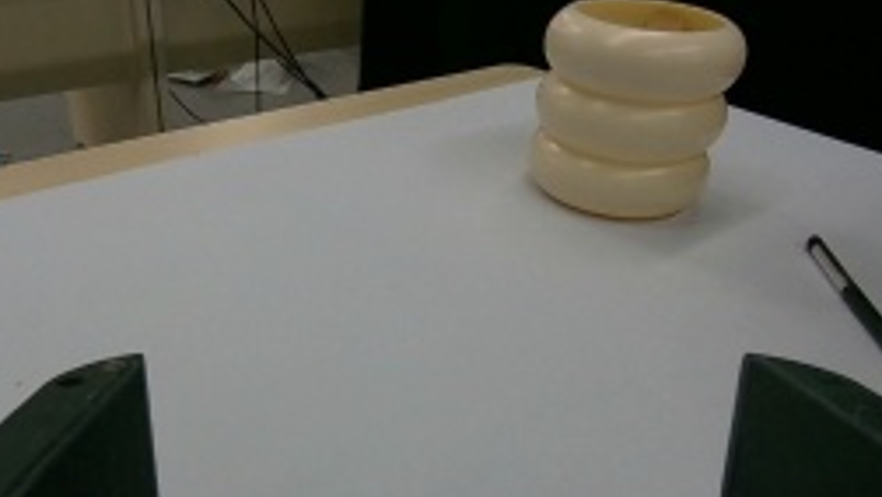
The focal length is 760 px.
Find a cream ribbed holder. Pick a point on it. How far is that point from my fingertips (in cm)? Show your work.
Where the fingertips would meet: at (446, 393), depth ≈ 11.4 cm
Cream ribbed holder: at (645, 54), depth ≈ 36.7 cm
Ahead = object depth - fingertip depth = 36.7 - 11.4 = 25.3 cm
Right of the fingertips ≈ 11.9 cm
Down from the fingertips ≈ -14.8 cm
Distance = √(ahead² + right² + down²) = √(25.3² + 11.9² + (-14.8)²) = 31.6 cm
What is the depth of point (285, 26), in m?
1.759
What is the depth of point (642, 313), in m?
0.349
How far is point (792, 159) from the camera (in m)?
0.521
